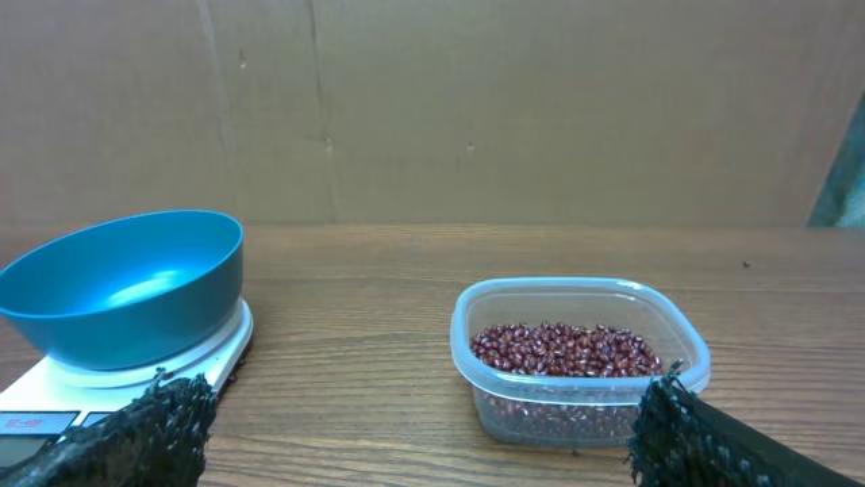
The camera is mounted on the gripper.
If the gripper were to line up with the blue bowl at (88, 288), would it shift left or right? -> left
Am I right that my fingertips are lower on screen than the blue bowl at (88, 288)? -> yes
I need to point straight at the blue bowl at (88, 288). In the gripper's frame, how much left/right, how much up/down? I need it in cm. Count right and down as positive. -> -29.7, 12.3
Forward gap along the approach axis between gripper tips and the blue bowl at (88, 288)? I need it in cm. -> 25.1
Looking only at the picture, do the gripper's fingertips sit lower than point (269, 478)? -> no
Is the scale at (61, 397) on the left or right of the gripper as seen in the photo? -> left
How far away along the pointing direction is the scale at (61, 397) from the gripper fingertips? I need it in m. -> 0.165
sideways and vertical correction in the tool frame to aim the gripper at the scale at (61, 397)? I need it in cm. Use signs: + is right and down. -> -26.6, 16.2
